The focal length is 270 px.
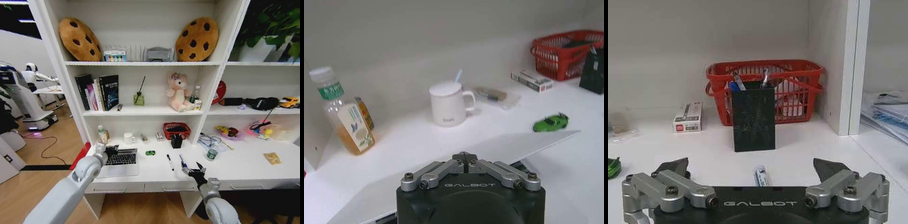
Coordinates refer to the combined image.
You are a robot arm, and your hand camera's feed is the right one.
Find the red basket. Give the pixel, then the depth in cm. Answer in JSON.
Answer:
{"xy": [796, 83], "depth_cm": 53.5}

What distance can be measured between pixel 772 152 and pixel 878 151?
0.581 ft

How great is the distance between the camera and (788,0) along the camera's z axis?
65.8 centimetres

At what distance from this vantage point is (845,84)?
0.492 meters

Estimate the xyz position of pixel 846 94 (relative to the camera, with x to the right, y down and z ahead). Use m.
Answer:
(0.162, -0.032, 0.498)

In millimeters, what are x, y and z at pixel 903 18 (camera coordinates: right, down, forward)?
(372, -242, 701)

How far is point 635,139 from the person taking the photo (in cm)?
52.0

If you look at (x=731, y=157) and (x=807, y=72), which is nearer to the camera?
(x=731, y=157)

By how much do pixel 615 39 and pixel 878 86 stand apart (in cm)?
71.2

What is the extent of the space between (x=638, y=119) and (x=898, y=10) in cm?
70.8

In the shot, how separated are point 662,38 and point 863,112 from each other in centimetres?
50.9

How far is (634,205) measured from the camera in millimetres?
161

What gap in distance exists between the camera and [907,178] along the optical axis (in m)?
0.388

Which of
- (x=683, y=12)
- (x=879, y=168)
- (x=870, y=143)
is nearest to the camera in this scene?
(x=879, y=168)

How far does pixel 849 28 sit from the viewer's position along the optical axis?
45.9 centimetres

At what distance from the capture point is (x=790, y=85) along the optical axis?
0.548m

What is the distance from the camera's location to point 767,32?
677 millimetres
